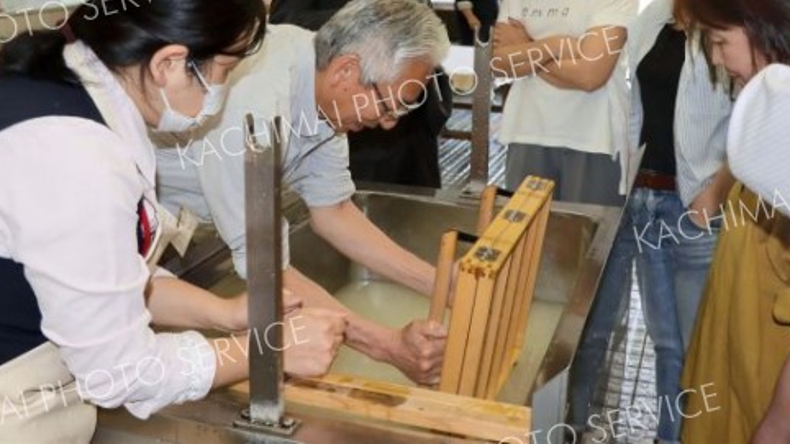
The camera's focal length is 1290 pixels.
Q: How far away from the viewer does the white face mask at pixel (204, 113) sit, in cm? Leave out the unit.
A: 197
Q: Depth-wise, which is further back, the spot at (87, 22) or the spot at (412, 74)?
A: spot at (412, 74)
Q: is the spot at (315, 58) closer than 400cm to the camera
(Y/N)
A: Y
